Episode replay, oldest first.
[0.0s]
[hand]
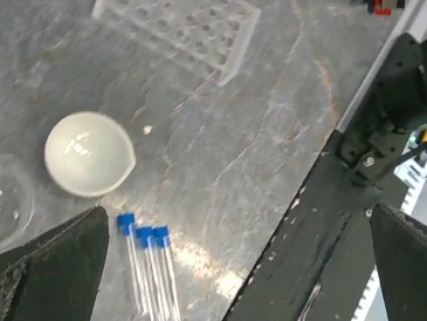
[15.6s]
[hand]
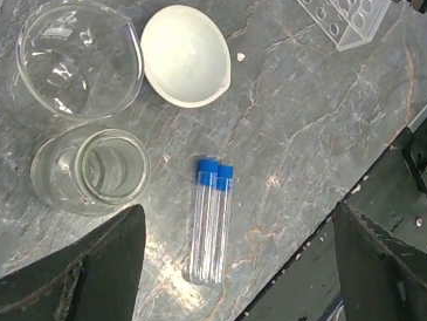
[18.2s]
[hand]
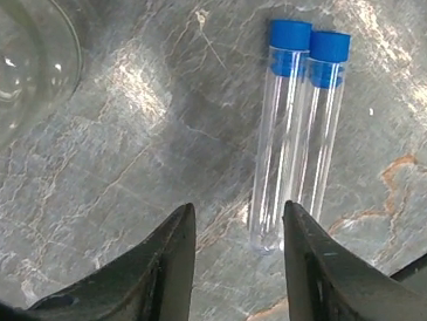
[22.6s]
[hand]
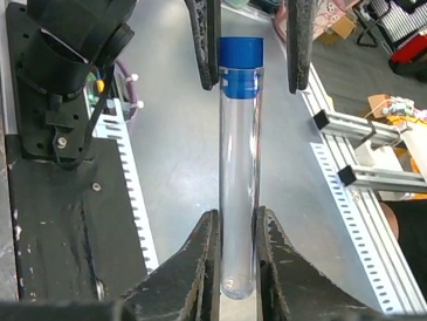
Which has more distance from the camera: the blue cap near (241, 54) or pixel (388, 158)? Pixel (388, 158) is farther.
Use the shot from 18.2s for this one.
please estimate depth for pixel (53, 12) 145 millimeters from the camera.
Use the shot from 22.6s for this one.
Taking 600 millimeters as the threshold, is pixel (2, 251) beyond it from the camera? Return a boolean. False
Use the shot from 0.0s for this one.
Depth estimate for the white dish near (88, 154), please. Maybe 366 millimeters.
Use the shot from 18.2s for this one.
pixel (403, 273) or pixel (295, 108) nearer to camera It looks like pixel (295, 108) is nearer.
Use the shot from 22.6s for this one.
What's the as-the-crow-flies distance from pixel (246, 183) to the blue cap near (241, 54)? roughly 37 millimeters
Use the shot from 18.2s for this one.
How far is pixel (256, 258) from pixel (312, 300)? Somewhere around 100 millimeters.
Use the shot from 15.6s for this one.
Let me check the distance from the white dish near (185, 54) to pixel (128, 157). Roughly 112 millimeters.
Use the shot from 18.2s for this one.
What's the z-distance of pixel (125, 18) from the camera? 151 millimeters from the camera.
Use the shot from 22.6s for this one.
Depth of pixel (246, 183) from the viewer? Approximately 135 millimeters.
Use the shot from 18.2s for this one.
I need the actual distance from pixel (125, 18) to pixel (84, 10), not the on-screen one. The distance is about 13 millimeters.
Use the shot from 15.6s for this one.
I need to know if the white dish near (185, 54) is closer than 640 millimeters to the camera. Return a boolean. True
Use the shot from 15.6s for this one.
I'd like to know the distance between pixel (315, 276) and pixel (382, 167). Around 124 millimeters.
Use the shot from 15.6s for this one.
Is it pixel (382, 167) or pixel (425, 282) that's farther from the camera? Pixel (382, 167), it's more distant.
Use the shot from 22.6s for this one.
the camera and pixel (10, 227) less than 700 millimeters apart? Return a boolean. True
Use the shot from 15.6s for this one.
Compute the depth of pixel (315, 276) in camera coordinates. Looks like 369 millimeters.
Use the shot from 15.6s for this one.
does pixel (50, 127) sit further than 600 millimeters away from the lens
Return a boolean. False
